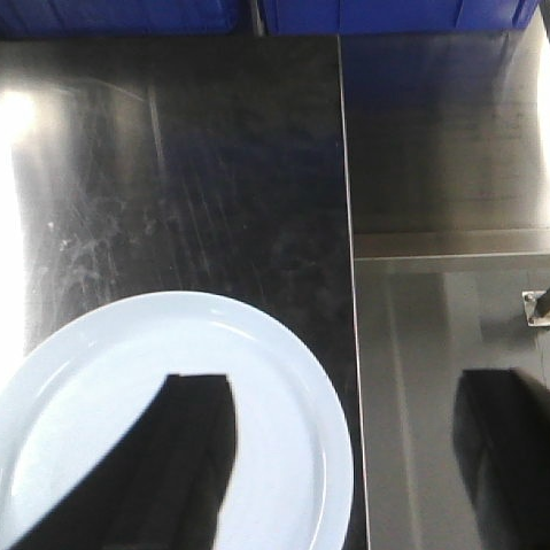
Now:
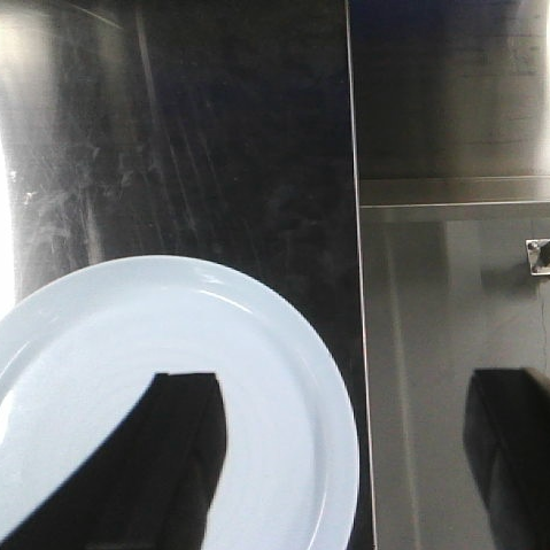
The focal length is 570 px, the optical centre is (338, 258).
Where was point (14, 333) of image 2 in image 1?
[49, 361]
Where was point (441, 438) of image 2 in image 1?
[445, 492]
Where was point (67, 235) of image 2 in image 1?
[96, 277]
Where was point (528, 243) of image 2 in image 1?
[524, 295]
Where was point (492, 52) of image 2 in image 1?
[480, 117]
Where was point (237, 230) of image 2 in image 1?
[245, 271]
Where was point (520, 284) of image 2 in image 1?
[519, 335]
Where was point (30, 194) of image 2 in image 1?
[65, 242]
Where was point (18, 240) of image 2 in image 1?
[54, 281]
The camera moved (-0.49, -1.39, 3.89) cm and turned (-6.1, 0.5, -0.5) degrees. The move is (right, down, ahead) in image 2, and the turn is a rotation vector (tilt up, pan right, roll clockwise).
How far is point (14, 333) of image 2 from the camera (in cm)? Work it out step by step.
Same point in image 1: (49, 361)
Lens distortion: small
With the camera's turn undone = (49, 361) rotated by (6.1, -0.5, 0.5) degrees = (46, 297)
Shift in y = 297 - 333 = -36 px
Pixels from centre = 297 - 258 = 39 px
Depth = (focal length * move down - pixels from centre * move ahead) / shift = (570 * (-1.39) - 39 * 3.89) / (-36) = (-792.3 - 151.71) / (-36) = -944.01 / (-36) = 26.2 cm
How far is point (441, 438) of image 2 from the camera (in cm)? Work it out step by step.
Same point in image 1: (445, 492)
Lens distortion: small
With the camera's turn undone = (445, 492) rotated by (6.1, -0.5, 0.5) degrees = (434, 424)
Shift in y = 424 - 438 = -14 px
Pixels from centre = 424 - 258 = 166 px
Depth = (focal length * move down - pixels from centre * move ahead) / shift = (570 * (-1.39) - 166 * 3.89) / (-14) = (-792.3 - 645.74) / (-14) = -1438.04 / (-14) = 102.7 cm
